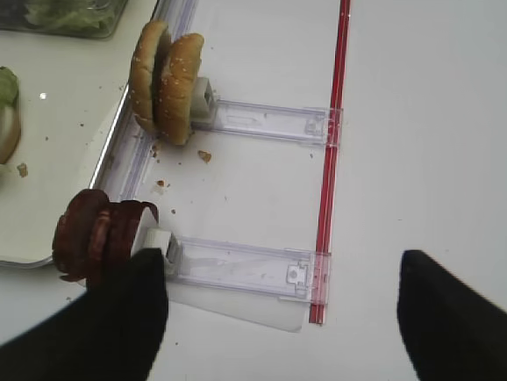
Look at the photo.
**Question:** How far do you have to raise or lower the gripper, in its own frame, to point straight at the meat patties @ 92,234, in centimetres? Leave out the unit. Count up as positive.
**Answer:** -6.9

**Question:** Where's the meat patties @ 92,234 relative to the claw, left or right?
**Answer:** left

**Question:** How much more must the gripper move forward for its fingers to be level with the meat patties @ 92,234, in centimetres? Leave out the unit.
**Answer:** 14.1

